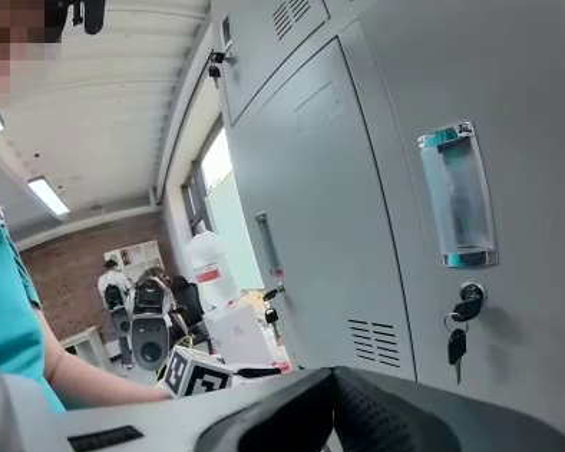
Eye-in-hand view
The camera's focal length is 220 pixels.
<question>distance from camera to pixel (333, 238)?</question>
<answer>about 244 millimetres</answer>
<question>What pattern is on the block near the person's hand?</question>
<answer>Black-and-white square marker pattern</answer>
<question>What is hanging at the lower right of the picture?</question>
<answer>It is a key hanging from a lock on a grey metal door.</answer>
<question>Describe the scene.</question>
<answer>A tilted view shows grey metal lockers with keys in their locks filling the right side of a room. On the left, a person in a teal top reaches toward a black-and-white marker block. Farther back are another person, some equipment, a brick wall and a white ceiling with a lit lamp.</answer>
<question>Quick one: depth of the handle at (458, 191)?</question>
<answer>about 127 millimetres</answer>
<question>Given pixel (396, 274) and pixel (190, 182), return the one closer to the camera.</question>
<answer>pixel (396, 274)</answer>
